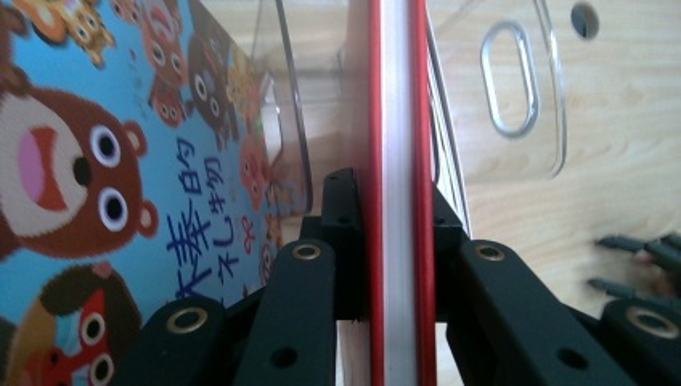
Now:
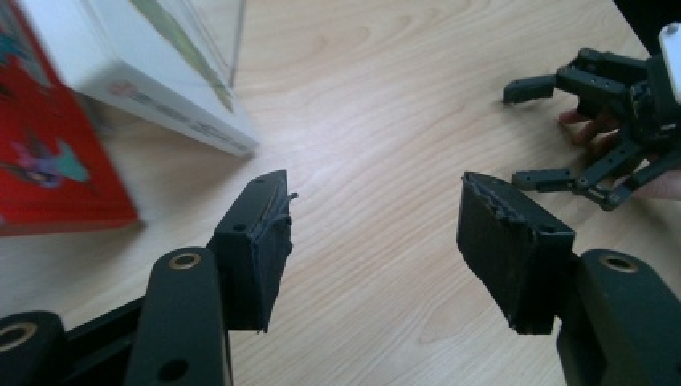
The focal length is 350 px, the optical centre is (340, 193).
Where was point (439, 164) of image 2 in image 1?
[541, 272]
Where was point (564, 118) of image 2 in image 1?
[645, 261]
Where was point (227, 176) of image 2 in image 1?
hidden
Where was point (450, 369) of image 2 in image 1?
out of view
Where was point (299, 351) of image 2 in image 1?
hidden
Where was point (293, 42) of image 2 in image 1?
[479, 160]
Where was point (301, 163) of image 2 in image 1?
hidden
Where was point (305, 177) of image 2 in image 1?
hidden
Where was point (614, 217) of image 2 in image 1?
hidden
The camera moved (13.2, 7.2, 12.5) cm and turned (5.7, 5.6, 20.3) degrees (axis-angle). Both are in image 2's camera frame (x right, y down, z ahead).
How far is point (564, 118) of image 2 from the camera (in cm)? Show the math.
Same point in image 1: (645, 261)
Lens distortion: small
With the camera's turn undone = (645, 261) rotated by (-5.7, -5.6, -20.3) degrees = (602, 192)
Disparity in y = 192 - 118 = 74 px
Pixels from centre = 192 - 193 = -1 px
Depth = (focal length · move down - pixels from centre · move ahead) / disparity = (350 · 7.2 - (-1) · 12.5) / 74 = (2520 - (-12.5)) / 74 = 2532.5 / 74 = 34.2 cm
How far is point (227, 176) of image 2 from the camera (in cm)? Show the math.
Same point in image 1: hidden, so can't triangulate
Depth ≈ 21.5 cm
